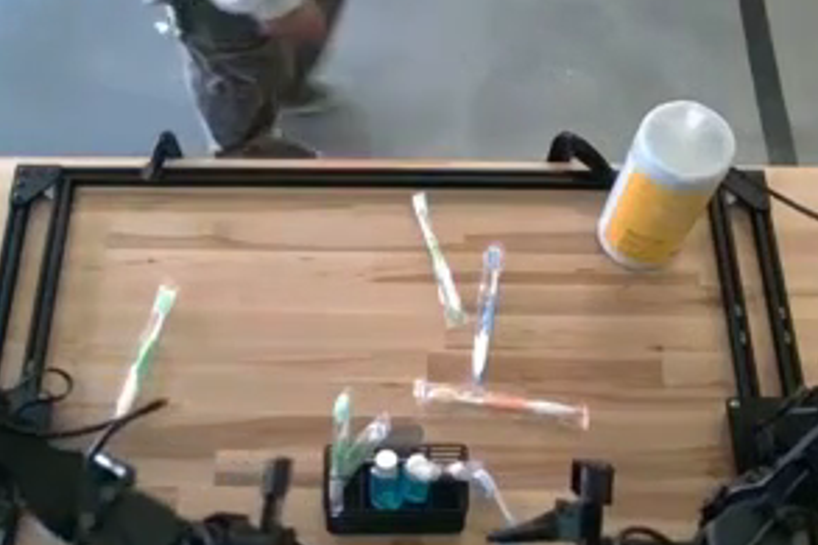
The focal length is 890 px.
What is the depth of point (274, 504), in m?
0.733
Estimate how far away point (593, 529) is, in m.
0.722
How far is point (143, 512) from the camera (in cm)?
64.4
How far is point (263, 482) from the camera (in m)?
0.728
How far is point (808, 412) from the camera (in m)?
0.891
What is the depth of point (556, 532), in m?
0.724
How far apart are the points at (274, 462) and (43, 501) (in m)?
0.185
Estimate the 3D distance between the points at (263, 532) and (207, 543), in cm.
5.2
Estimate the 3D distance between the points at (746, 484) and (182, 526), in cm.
47.3
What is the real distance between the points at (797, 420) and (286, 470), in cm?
52.5
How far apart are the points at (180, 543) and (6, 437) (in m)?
0.159
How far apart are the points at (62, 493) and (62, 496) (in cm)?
0.2
